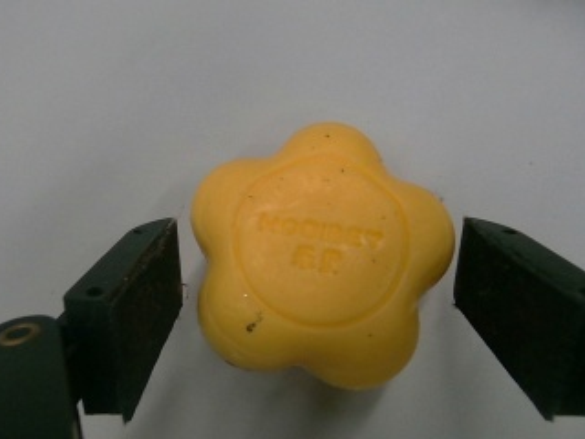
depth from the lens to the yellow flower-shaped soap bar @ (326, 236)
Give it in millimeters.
About 88 mm from the camera.

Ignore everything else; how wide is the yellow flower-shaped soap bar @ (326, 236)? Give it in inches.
About 2.3 in, judging by the image.

